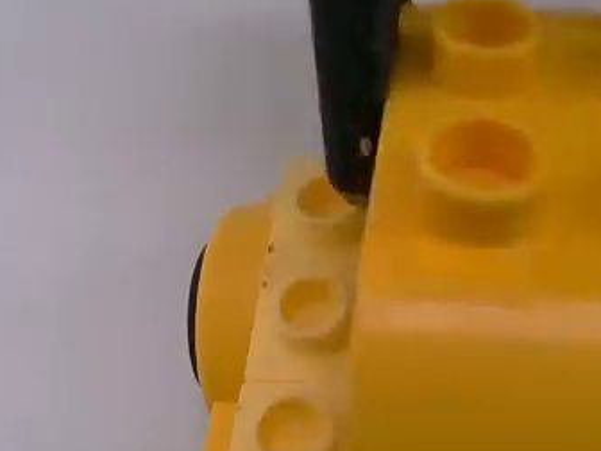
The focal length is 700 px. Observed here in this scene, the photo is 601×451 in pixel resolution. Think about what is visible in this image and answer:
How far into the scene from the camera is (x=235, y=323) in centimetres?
8.9

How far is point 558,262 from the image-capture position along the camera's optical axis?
46 millimetres

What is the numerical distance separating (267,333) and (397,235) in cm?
3.3

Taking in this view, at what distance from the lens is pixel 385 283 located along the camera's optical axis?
0.152 feet

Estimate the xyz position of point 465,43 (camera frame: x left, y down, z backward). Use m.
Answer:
(-0.015, -0.017, -0.063)

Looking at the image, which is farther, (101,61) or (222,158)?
(101,61)

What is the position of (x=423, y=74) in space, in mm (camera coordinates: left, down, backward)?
(-11, -13, -61)

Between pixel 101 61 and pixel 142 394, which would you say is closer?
pixel 142 394

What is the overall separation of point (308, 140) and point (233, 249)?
7.0cm

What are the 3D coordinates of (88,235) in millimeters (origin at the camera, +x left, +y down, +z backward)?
(44, 2, -150)

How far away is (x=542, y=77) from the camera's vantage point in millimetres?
59

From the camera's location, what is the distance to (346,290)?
0.078m

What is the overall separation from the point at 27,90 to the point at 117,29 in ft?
0.097

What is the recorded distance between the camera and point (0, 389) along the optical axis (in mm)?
130

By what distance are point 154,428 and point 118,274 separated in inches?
1.38

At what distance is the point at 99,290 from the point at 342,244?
0.074 meters

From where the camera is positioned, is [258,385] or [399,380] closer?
[399,380]

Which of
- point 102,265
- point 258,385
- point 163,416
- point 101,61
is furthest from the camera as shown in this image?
point 101,61

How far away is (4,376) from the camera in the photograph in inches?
5.16

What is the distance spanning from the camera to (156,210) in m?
0.152

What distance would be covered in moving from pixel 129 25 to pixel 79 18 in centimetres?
1.6

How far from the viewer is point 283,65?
17.8cm

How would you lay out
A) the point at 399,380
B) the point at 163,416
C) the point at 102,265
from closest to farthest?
the point at 399,380, the point at 163,416, the point at 102,265
